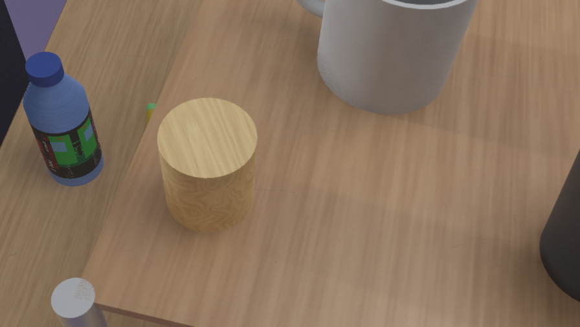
The bottle near (61, 121) and the cylinder near (208, 163) are 33.7 cm apart.
The front-to-back separation from the cylinder near (208, 163) back to the point at (479, 224) is 5.4 cm.
Looking through the camera, the point at (153, 58) is about 79.7 cm away.
From the lens, the bottle near (61, 121) is about 60.5 cm away.
